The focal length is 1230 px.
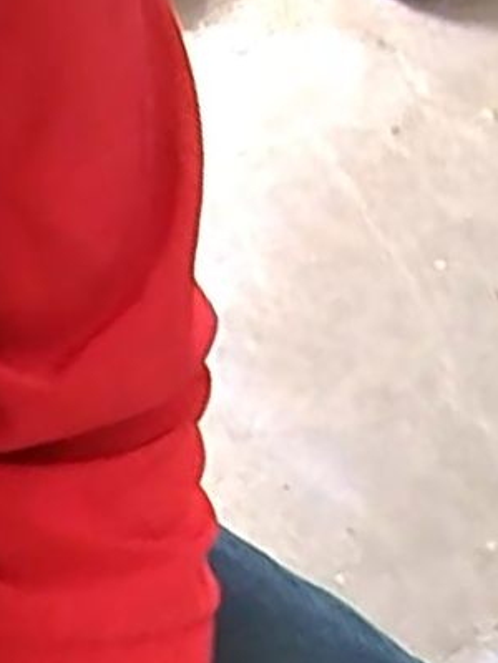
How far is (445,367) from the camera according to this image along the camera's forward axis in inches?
47.87

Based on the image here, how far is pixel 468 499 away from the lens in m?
1.113

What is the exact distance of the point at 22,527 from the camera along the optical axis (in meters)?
0.320

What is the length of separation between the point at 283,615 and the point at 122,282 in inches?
5.65

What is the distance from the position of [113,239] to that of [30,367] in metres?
0.038

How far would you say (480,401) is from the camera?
3.895ft

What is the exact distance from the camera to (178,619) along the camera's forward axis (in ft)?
1.102

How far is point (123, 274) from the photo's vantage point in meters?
0.311

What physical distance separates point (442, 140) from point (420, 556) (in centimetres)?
54.8

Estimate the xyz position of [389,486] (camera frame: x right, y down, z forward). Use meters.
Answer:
(0.123, 0.138, 1.087)

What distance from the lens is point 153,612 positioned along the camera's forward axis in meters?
0.326

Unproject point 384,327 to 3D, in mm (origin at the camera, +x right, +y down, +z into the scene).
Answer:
(133, -3, 1233)

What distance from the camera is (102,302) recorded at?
0.310 m

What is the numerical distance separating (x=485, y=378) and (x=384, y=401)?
112 millimetres

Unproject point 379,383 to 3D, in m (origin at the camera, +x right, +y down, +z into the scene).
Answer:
(0.123, 0.050, 1.172)

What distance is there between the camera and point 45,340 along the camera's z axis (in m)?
0.307

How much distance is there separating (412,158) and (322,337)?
0.871ft

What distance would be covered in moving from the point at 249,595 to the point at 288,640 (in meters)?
0.022
